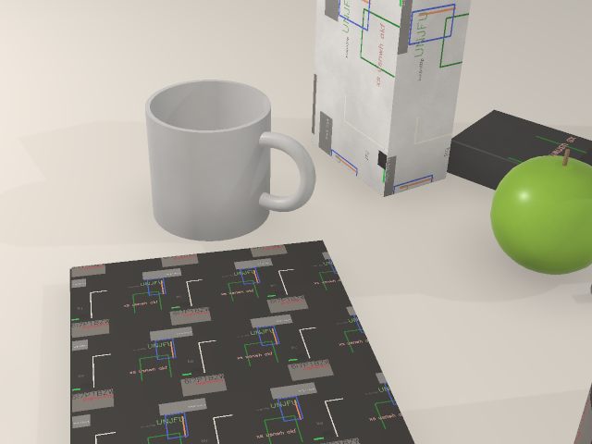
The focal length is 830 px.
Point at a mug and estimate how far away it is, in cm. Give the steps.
Pixel: (219, 164)
Endpoints: (150, 165), (307, 152)
Apparent size = √((307 - 150)² + (165 - 152)²) = 158 px
Physical size ≈ 10.1 cm
Distance = focal length · physical size / apparent size = 830 · 10.1 / 158 = 53.1 cm
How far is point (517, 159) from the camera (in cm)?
58.3
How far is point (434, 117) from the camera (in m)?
0.575
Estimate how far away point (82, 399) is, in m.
0.399
